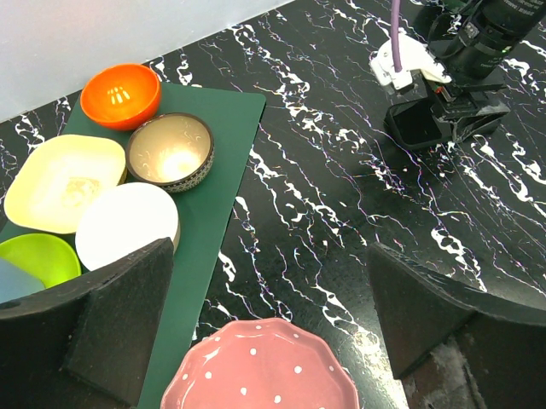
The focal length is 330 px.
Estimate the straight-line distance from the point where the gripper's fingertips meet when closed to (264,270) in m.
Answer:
0.26

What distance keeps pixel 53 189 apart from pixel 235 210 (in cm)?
26.0

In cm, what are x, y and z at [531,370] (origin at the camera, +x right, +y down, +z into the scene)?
(4.4, 2.8, 5.7)

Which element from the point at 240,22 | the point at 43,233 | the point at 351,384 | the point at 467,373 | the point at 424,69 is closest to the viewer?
the point at 467,373

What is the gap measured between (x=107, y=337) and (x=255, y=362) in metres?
0.29

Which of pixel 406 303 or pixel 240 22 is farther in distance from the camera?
pixel 240 22

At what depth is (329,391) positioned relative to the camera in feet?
1.09

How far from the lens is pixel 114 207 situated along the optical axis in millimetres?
392

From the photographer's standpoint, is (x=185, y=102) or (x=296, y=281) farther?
(x=185, y=102)

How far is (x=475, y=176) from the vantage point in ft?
1.45

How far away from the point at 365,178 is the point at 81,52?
0.48 meters

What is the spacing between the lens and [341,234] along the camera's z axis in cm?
41.7

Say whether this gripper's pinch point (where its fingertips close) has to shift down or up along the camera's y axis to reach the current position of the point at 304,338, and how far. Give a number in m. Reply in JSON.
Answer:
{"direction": "down", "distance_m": 0.118}

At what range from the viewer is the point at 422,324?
0.09 m

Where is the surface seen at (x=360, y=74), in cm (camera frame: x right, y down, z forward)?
(14.0, -21.7, 53.8)

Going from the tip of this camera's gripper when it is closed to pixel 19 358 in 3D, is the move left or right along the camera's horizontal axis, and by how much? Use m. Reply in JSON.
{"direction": "left", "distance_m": 0.044}

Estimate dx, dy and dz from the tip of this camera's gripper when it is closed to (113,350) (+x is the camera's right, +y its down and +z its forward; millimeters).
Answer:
(-44, 22, -54)

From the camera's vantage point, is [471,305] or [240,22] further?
[240,22]

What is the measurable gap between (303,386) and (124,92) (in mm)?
472

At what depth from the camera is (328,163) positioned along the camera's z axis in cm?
46.5

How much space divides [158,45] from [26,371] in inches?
24.31

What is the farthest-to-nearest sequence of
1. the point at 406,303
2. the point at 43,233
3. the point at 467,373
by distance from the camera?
the point at 43,233 → the point at 406,303 → the point at 467,373

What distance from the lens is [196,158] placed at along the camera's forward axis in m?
0.46

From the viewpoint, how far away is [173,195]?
17.80 inches

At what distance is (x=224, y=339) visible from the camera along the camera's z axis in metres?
0.35

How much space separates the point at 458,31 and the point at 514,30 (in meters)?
0.05

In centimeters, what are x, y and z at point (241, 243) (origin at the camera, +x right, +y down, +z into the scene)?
(-4.2, 4.5, 41.9)
